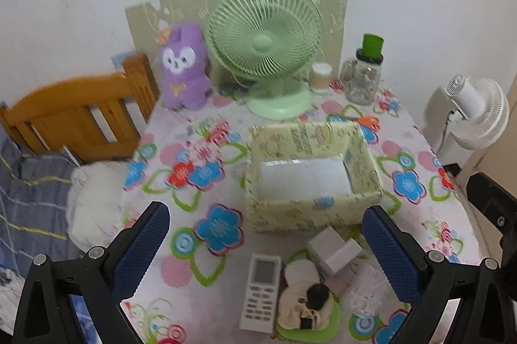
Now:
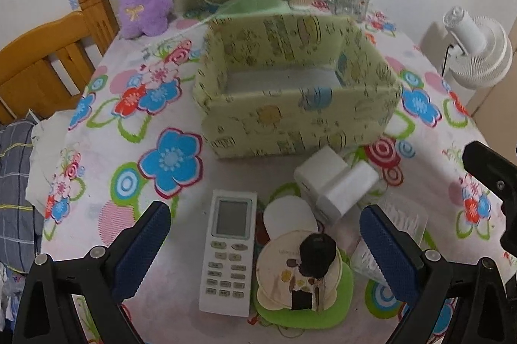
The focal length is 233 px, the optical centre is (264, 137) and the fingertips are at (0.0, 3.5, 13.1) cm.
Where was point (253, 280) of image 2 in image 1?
[276, 310]
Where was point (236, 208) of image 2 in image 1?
[267, 266]
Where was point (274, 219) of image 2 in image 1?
[291, 274]
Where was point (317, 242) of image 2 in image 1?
[318, 289]
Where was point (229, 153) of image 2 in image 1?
[263, 228]
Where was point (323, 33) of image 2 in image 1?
[335, 136]
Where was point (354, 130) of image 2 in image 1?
[349, 217]
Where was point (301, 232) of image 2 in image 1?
[308, 282]
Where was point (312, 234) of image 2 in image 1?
[315, 284]
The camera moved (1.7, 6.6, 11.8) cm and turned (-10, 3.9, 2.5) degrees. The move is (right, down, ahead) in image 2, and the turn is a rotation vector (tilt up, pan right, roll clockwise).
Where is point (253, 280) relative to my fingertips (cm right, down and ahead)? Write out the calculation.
Match in image 1: (276, 310)
Lens distortion: too large to triangulate
Estimated depth ≈ 17.9 cm
Right of the camera ≈ -0.9 cm
Down from the camera ≈ 12.8 cm
From the fingertips = (right, down, depth) − fingertips = (-0.9, 12.8, 17.9) − (0.0, 3.5, 13.1) = (-0.9, 9.3, 4.8) cm
Between the fingers? no
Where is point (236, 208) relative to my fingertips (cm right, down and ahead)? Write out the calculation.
Match in image 1: (267, 266)
Lens distortion: too large to triangulate
Estimated depth ≈ 21.3 cm
Right of the camera ≈ -2.7 cm
Down from the camera ≈ 6.8 cm
From the fingertips = (right, down, depth) − fingertips = (-2.7, 6.8, 21.3) − (0.0, 3.5, 13.1) = (-2.7, 3.3, 8.2) cm
Between the fingers? no
